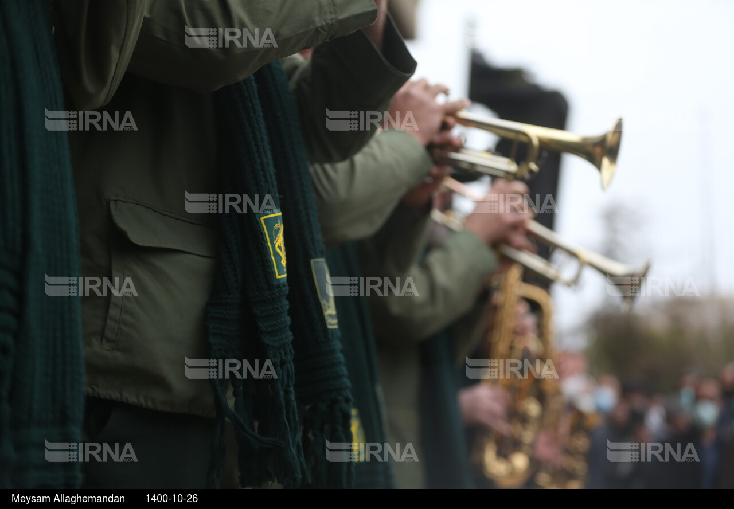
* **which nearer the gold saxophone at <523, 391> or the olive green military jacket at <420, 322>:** olive green military jacket
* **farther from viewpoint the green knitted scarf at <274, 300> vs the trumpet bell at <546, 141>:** trumpet bell
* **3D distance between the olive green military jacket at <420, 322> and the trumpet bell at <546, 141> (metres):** 0.4
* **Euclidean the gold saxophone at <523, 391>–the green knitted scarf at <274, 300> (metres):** 2.1
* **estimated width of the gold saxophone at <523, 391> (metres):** 0.2
